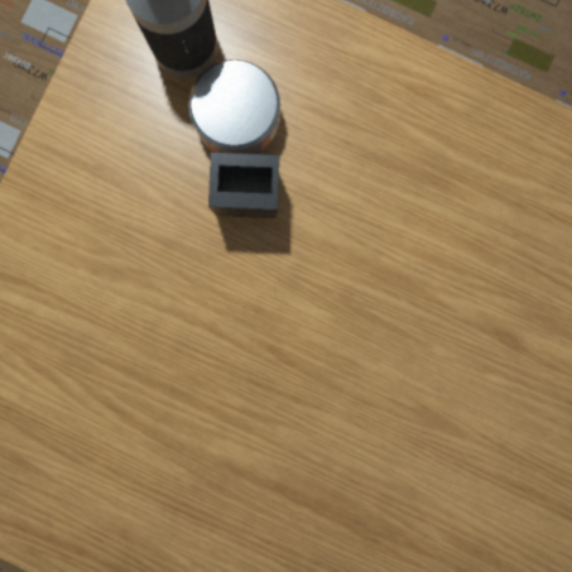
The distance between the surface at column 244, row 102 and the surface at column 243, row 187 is 7.6 centimeters.
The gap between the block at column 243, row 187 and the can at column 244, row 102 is 1.0 centimeters.
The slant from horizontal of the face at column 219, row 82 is 0 degrees.
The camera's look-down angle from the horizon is 88 degrees.
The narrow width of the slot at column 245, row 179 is 2.3 centimeters.
